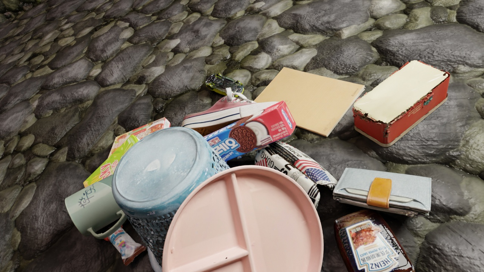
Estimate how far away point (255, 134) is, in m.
0.63
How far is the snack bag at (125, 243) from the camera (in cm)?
63.8
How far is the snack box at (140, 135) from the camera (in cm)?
80.6
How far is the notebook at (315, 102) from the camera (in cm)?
76.1
